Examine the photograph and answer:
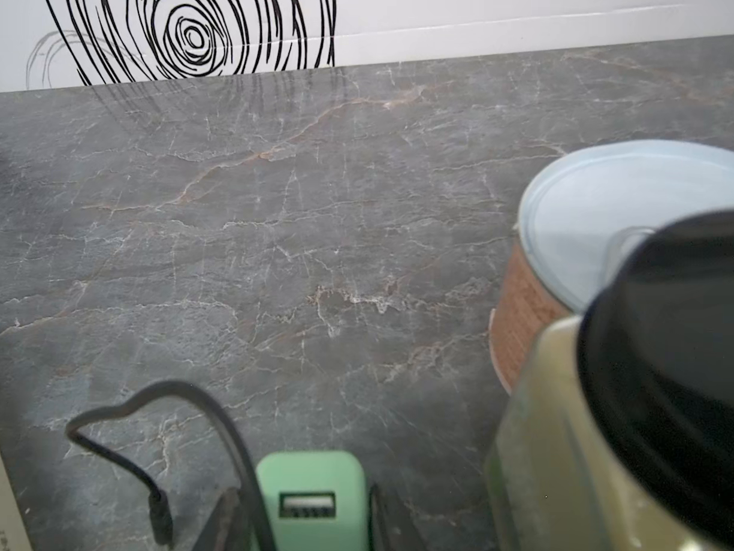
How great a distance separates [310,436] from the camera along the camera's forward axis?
6.09 inches

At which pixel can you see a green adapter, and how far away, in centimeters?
(323, 544), 8.3 centimeters

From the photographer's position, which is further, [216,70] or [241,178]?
[216,70]

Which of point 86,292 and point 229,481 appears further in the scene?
point 86,292

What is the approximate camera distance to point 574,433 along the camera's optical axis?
6.9cm

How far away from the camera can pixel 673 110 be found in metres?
0.256

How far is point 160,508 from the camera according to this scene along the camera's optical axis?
0.140 metres

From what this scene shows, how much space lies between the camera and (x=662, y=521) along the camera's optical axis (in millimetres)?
59

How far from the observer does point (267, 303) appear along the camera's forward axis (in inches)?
7.72

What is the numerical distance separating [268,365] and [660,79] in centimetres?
28.5

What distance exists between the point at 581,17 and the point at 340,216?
0.254 m

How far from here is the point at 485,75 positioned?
0.304 metres

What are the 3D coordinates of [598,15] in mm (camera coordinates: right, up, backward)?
(169, 181, -332)

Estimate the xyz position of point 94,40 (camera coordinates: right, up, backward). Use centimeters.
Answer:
(-30.0, 24.0, -40.2)

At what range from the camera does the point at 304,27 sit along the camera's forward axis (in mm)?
369

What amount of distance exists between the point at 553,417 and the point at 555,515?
0.019 metres

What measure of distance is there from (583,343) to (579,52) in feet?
1.016

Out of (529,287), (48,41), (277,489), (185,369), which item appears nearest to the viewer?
(277,489)
